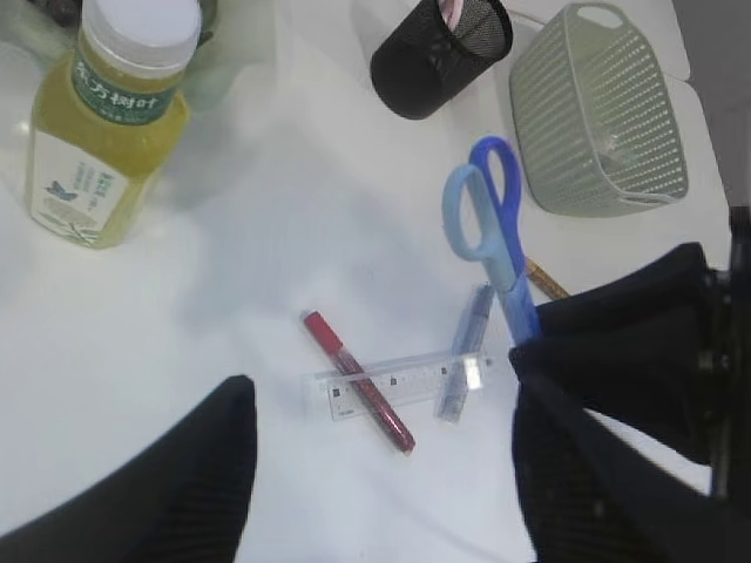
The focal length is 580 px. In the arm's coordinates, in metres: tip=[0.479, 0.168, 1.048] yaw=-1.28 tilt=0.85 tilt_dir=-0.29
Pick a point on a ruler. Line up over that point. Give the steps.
Ruler: at (407, 380)
Going straight down, the gripper lands at: (129, 433)
Gap right in the image ≈ 0.200 m
Gap up in the image ≈ 0.044 m
Image right, in the arm's axes = (cos(yaw), sin(yaw)) = (cos(-1.28), sin(-1.28)) = (0.287, -0.958)
Image up, in the arm's axes = (-sin(yaw), cos(yaw)) = (0.958, 0.287)
Move = gap right × image right + gap up × image up = 0.200 × (0.287, -0.958) + 0.044 × (0.958, 0.287) = (0.100, -0.179) m
Goal = tip + move = (0.479, 0.168) + (0.100, -0.179) = (0.579, -0.011) m
Distance to move = √(0.100² + (-0.179)²) = 0.205 m
Lined up to begin with (within 0.02 m)? 0.205 ≥ 0.02, so no
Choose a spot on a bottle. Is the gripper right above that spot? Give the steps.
Bottle: at (110, 112)
Going straight down, the gripper lands at: (129, 433)
Gap right in the image ≈ -0.051 m
Gap up in the image ≈ 0.127 m
Image right, in the arm's axes = (cos(yaw), sin(yaw)) = (cos(-1.28), sin(-1.28)) = (0.287, -0.958)
Image up, in the arm's axes = (-sin(yaw), cos(yaw)) = (0.958, 0.287)
Move = gap right × image right + gap up × image up = -0.051 × (0.287, -0.958) + 0.127 × (0.958, 0.287) = (0.107, 0.085) m
Goal = tip + move = (0.479, 0.168) + (0.107, 0.085) = (0.586, 0.253) m
Distance to move = √(0.107² + 0.085²) = 0.137 m
Lined up (within 0.02 m)? 0.137 ≥ 0.02, so no
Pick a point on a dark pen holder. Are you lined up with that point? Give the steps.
Dark pen holder: at (426, 61)
Going straight down, the gripper lands at: (129, 433)
Gap right in the image ≈ 0.178 m
Gap up in the image ≈ 0.298 m
Image right, in the arm's axes = (cos(yaw), sin(yaw)) = (cos(-1.28), sin(-1.28)) = (0.287, -0.958)
Image up, in the arm's axes = (-sin(yaw), cos(yaw)) = (0.958, 0.287)
Move = gap right × image right + gap up × image up = 0.178 × (0.287, -0.958) + 0.298 × (0.958, 0.287) = (0.337, -0.085) m
Goal = tip + move = (0.479, 0.168) + (0.337, -0.085) = (0.816, 0.083) m
Distance to move = √(0.337² + (-0.085)²) = 0.348 m
Lined up (within 0.02 m)? 0.348 ≥ 0.02, so no
